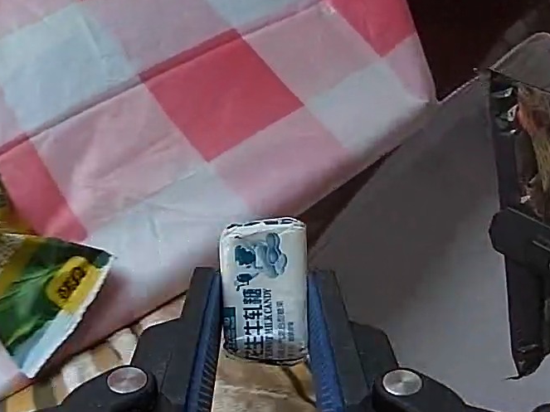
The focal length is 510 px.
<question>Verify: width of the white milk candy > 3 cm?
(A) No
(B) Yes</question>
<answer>(A) No</answer>
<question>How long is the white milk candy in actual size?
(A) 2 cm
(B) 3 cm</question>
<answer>(B) 3 cm</answer>
